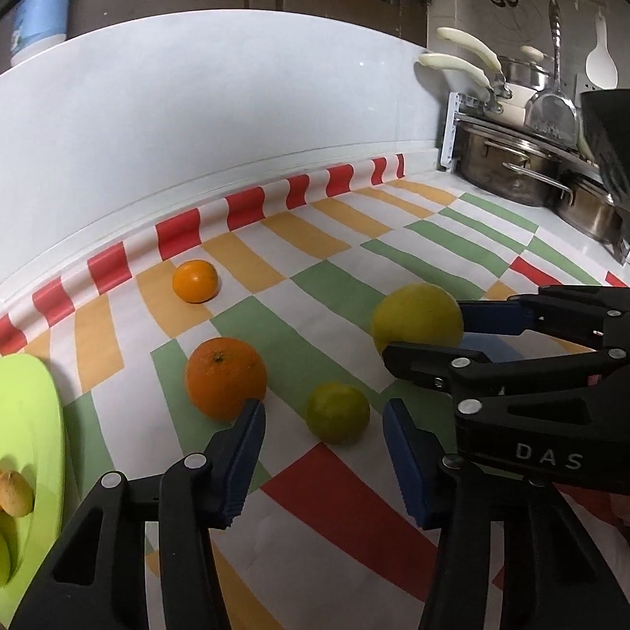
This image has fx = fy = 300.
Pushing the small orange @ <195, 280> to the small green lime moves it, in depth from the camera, closer
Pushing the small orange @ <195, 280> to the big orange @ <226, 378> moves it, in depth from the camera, closer
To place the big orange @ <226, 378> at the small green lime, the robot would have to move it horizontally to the right in the image.
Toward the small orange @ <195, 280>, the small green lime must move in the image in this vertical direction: up.
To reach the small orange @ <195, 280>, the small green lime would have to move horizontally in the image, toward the left.
